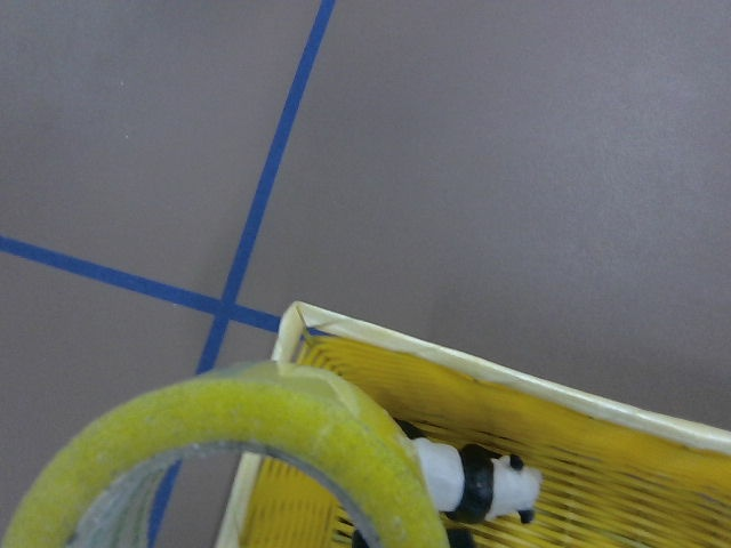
the point at (529, 467) camera range: 11 inches
further back: the point at (18, 458) or the point at (491, 460): The point at (18, 458)
depth at the point at (714, 268): 12 inches
